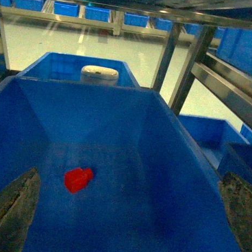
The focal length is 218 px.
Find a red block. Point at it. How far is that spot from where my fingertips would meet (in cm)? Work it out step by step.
Where the fingertips would meet: pixel (130, 174), depth ≈ 10.1 cm
Red block: pixel (78, 179), depth ≈ 43.7 cm
Ahead = object depth - fingertip depth = 43.7 - 10.1 = 33.6 cm
Right of the fingertips ≈ -7.5 cm
Down from the fingertips ≈ 8.6 cm
Total distance = sqrt(ahead^2 + right^2 + down^2) = sqrt(33.6^2 + (-7.5)^2 + 8.6^2) = 35.5 cm
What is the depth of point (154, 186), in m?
0.45
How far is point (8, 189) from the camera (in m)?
0.08
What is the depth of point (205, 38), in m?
0.80
